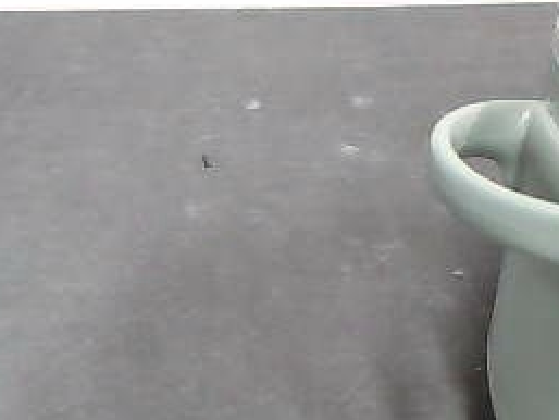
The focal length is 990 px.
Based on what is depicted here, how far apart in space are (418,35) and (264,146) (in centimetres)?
20.5

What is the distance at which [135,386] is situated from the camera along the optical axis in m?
0.351

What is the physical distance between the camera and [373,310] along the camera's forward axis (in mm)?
393

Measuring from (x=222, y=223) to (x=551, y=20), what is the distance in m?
0.362

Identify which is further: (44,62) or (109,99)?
(44,62)

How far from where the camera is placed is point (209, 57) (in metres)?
0.663

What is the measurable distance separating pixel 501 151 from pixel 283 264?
0.180 meters

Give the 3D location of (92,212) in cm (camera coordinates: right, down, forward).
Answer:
(-8.9, 0.1, 47.2)

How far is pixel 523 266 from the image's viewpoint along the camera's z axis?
0.267 metres

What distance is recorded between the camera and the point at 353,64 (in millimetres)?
646

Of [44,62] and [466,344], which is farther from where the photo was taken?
[44,62]

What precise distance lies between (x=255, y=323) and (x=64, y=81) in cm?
29.6

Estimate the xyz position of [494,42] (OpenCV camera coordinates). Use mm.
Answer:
(145, -112, 680)

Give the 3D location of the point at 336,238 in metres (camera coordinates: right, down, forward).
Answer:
(0.025, 0.013, 0.445)

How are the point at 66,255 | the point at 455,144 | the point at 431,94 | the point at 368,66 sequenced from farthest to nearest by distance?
the point at 368,66, the point at 431,94, the point at 66,255, the point at 455,144

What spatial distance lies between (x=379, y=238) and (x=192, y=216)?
89mm

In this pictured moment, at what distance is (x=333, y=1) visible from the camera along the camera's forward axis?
0.776 metres

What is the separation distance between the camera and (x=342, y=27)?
2.348ft

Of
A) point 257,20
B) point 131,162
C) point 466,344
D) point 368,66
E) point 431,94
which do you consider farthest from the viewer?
point 257,20

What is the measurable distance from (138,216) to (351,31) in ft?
0.965

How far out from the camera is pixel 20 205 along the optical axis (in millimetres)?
477

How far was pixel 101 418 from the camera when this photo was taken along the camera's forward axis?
0.335 metres
